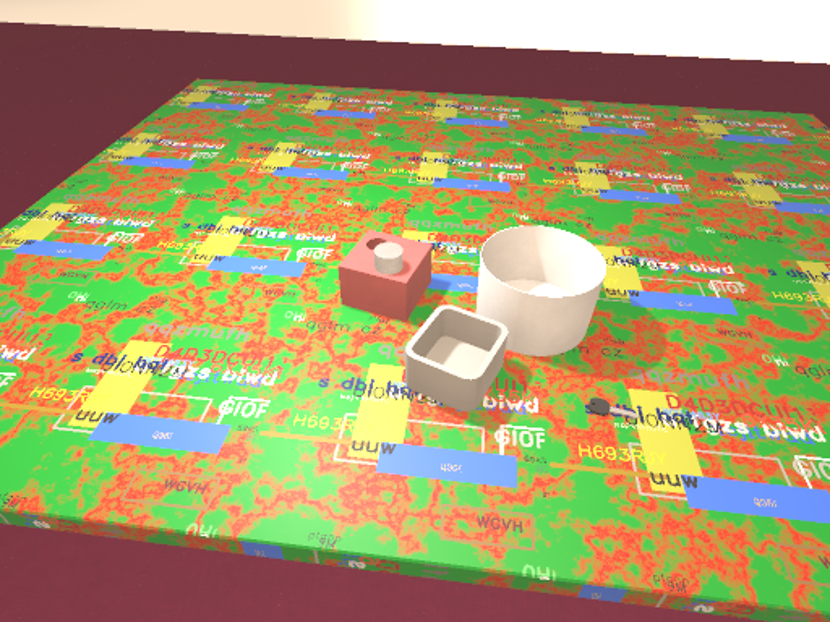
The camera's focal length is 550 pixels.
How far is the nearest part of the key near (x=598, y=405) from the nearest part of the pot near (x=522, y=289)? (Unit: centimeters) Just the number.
7.7
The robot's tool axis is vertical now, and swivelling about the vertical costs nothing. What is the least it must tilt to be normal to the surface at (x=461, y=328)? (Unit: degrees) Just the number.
90
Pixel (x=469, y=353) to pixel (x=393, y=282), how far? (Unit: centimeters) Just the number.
13.0
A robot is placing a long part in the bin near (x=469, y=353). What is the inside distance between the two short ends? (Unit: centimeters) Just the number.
8.9
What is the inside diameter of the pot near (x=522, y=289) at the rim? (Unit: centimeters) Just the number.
14.9
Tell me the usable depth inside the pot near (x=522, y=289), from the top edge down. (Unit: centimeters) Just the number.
8.8
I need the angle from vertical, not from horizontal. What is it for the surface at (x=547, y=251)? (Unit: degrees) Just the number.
1
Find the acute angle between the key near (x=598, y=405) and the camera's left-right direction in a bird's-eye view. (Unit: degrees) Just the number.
20
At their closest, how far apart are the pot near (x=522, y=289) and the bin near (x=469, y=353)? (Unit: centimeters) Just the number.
1.5
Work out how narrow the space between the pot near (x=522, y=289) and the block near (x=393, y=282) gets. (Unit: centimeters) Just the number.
7.5
